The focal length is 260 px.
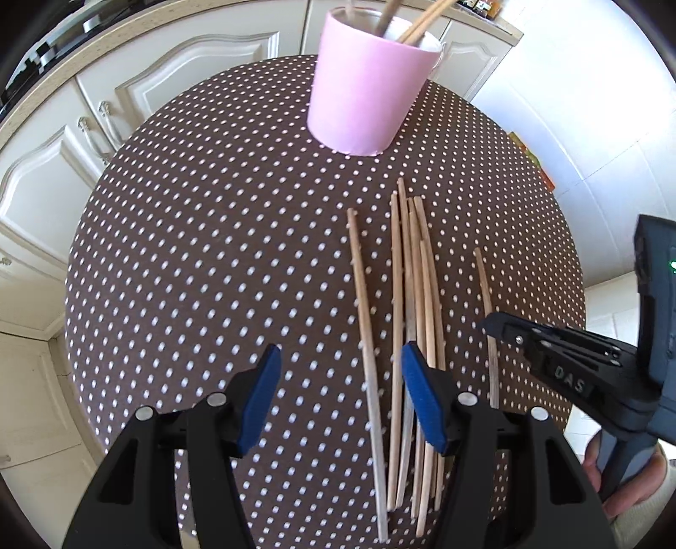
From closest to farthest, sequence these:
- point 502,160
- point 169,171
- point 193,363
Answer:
1. point 193,363
2. point 169,171
3. point 502,160

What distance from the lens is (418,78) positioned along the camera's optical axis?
12.7cm

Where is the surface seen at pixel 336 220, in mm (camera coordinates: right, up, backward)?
(-3, 44, -181)

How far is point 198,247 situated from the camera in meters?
0.15

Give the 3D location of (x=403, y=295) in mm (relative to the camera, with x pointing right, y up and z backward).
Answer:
(43, -9, -175)

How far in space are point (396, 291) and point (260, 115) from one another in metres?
0.19

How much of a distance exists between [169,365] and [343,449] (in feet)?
0.40

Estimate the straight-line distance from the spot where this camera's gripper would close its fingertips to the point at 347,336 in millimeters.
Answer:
32

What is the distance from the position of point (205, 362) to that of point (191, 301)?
39 mm

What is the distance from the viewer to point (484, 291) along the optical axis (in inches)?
7.50

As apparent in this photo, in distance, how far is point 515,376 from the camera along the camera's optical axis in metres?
0.18

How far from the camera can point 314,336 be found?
15.7 centimetres

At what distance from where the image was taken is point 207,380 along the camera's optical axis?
0.14 metres

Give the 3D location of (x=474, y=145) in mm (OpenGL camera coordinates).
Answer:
(157, 162, -244)

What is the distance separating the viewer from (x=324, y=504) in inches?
5.04

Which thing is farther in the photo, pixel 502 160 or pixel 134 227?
pixel 502 160

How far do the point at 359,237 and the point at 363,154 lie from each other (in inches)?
3.07

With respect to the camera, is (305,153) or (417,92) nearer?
(417,92)

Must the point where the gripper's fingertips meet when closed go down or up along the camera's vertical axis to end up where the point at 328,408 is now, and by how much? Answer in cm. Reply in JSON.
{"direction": "down", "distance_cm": 4.3}

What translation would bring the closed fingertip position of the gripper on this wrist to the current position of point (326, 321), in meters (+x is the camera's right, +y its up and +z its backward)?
(-0.009, 0.010, -0.031)

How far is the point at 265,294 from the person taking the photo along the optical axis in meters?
0.16

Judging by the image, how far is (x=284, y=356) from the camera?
0.15m

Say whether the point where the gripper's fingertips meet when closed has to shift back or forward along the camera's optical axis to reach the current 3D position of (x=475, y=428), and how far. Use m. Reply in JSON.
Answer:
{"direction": "back", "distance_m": 0.072}

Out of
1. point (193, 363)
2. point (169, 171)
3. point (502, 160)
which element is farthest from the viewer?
point (502, 160)

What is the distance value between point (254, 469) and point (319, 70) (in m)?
0.27

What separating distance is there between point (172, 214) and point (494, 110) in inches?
45.19

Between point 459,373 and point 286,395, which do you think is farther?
point 459,373
